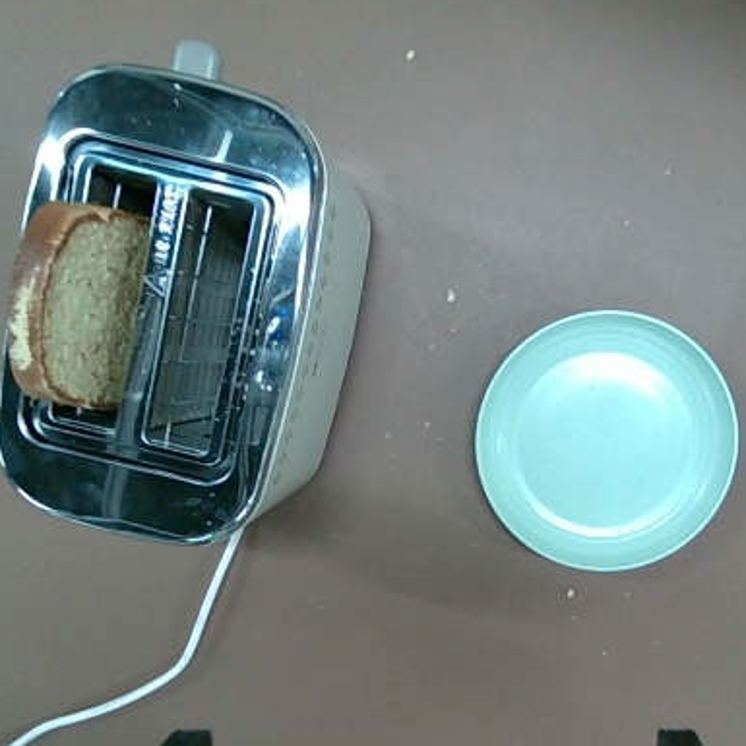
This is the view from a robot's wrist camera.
Which is further off, the toaster or the blue plate at (605, 438)?
(a) the toaster
(b) the blue plate
Answer: b
I'd like to know the width of the blue plate at (605, 438).
(a) 12.5 centimetres
(b) 31.5 centimetres
(c) 19.8 centimetres
(d) 50.1 centimetres
Answer: c
